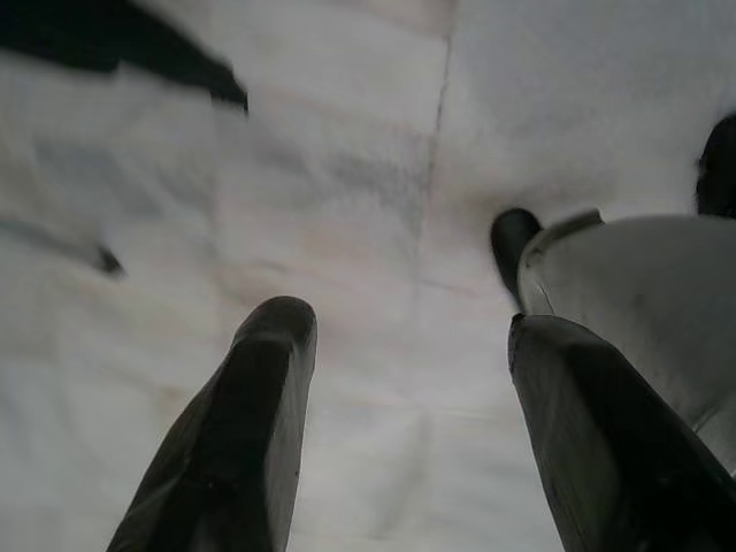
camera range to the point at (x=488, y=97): 579 mm
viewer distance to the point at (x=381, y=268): 636 mm
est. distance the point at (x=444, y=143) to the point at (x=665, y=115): 270 mm
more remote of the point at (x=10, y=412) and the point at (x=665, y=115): the point at (x=10, y=412)
